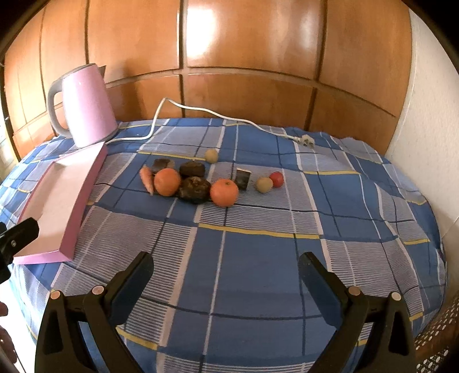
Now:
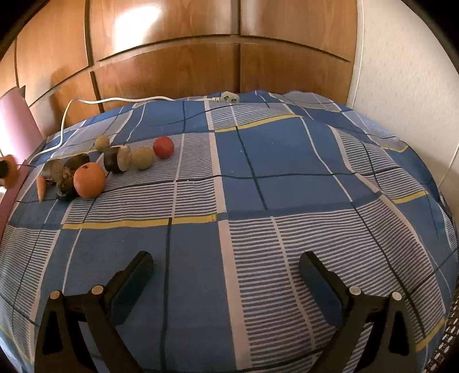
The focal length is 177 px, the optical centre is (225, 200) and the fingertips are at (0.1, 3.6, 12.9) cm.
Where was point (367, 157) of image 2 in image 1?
[394, 210]
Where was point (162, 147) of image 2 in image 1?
[277, 180]
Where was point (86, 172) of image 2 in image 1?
[228, 187]
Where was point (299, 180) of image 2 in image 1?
[355, 221]
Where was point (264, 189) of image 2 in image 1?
[338, 224]
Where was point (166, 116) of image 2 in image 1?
[262, 145]
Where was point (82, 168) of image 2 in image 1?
[224, 183]
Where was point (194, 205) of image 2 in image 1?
[306, 228]
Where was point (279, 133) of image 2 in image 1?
[345, 184]
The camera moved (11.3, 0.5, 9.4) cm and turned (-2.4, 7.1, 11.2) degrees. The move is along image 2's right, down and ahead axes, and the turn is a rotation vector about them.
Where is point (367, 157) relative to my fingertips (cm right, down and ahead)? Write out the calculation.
In image 1: (394, 210)
Lens distortion: too large to triangulate
Estimated depth ≈ 17.8 cm
Right of the camera ≈ 19.2 cm
Down from the camera ≈ -5.9 cm
Offset = (right, down, depth) - fingertips = (19.2, -5.9, 17.8) - (0.1, 3.6, 12.9) = (19.1, -9.5, 4.9) cm
Would the fingertips close on that exact spot? no
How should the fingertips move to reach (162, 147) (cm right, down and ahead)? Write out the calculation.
In image 1: (277, 180)
Lens distortion: too large to triangulate
Estimated depth ≈ 18.6 cm
Right of the camera ≈ -7.3 cm
Down from the camera ≈ -6.0 cm
Offset = (right, down, depth) - fingertips = (-7.3, -6.0, 18.6) - (0.1, 3.6, 12.9) = (-7.4, -9.6, 5.7) cm
Would the fingertips close on that exact spot? no
